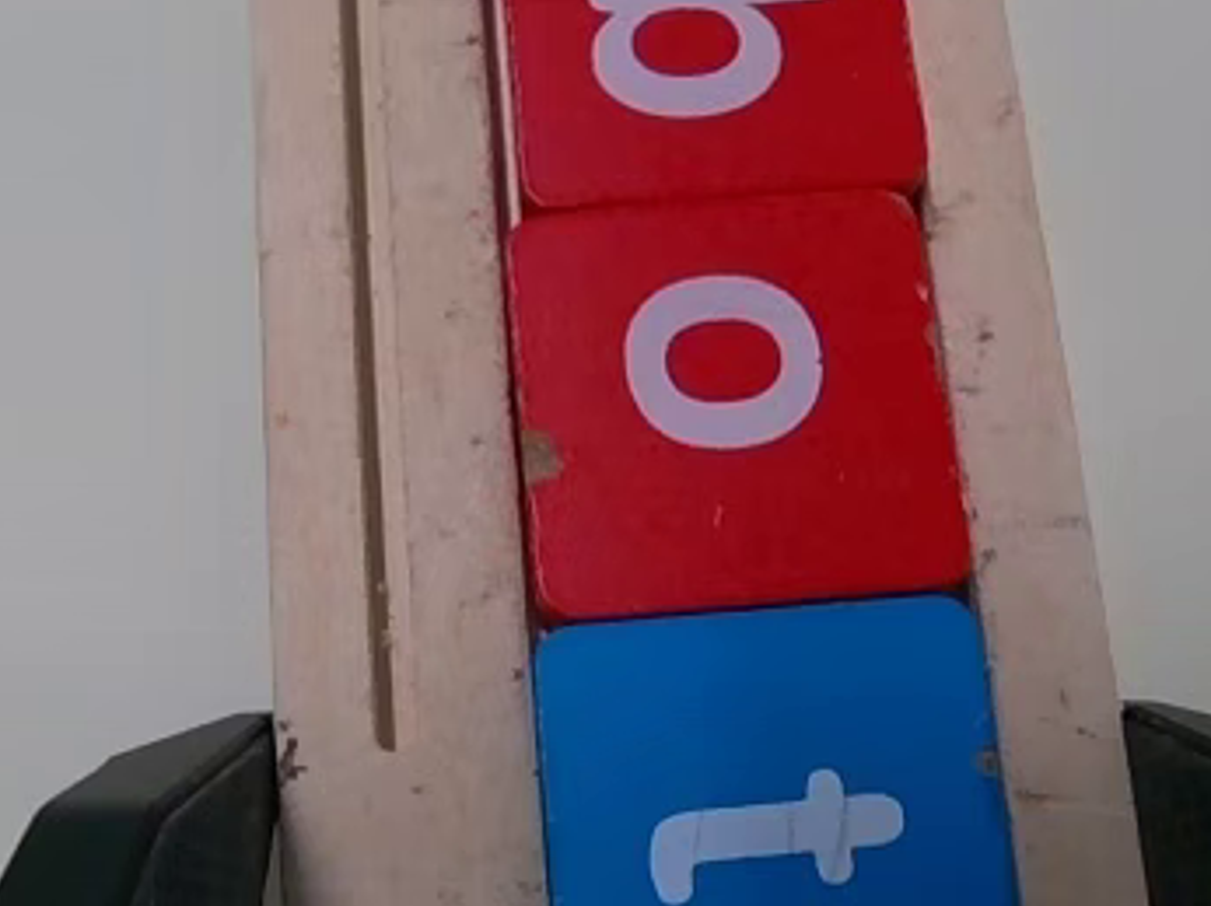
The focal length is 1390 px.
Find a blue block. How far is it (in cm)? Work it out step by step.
Position in the image: (782, 890)
Edge pixels: (550, 871), (1006, 831)
Size in pixels = sqrt((1006 - 550)**2 + (871 - 831)**2) = 458 px
Real size ~ 3.0 cm
Distance from the camera = focal length * real size / size in pixels = 1390 * 3.0 / 458 = 9.1 cm
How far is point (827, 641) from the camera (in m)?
0.09
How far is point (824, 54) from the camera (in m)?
0.10
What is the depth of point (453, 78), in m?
0.11
